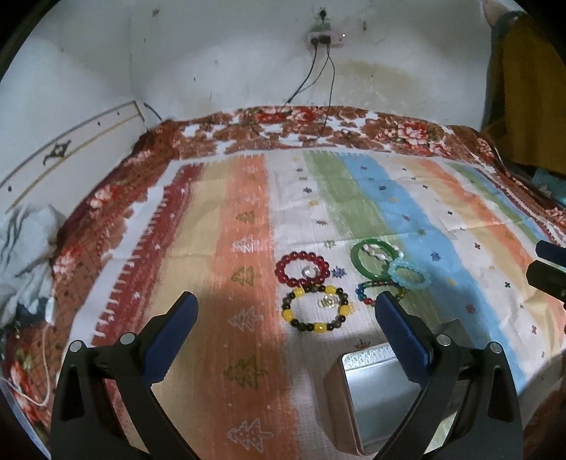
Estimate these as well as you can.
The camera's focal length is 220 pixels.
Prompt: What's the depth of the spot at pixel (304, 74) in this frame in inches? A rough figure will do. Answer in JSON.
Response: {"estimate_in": 33}

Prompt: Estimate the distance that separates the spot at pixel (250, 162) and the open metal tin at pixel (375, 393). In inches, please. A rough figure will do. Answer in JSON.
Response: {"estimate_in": 24}

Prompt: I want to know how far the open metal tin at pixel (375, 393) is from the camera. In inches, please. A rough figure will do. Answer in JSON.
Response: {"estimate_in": 7}

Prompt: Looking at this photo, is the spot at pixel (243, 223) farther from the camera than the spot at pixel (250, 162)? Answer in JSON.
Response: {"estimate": false}

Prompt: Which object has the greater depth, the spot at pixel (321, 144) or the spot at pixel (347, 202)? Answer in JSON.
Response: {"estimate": "spot at pixel (321, 144)"}

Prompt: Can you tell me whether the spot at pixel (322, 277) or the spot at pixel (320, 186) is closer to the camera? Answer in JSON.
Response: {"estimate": "spot at pixel (322, 277)"}

